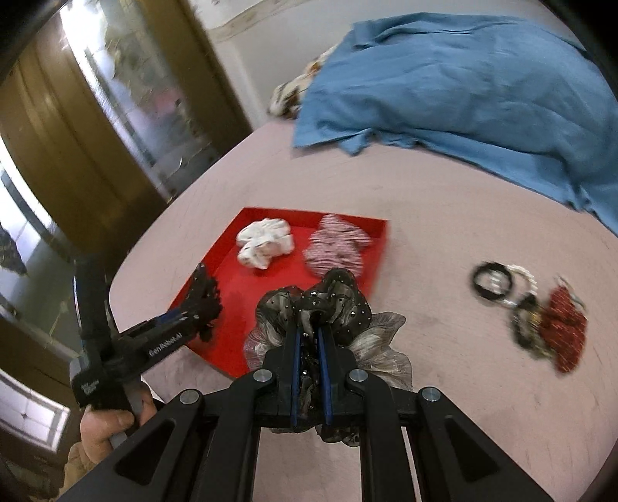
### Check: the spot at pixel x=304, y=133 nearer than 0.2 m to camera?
No.

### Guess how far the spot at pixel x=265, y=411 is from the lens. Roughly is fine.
0.06 m.

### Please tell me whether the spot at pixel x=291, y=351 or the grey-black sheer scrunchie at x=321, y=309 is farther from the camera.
The grey-black sheer scrunchie at x=321, y=309.

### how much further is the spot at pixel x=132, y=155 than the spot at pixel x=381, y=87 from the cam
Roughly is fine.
0.29 m.

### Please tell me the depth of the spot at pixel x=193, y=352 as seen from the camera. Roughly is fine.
0.27 m.

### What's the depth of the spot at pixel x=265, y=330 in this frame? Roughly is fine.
0.13 m.

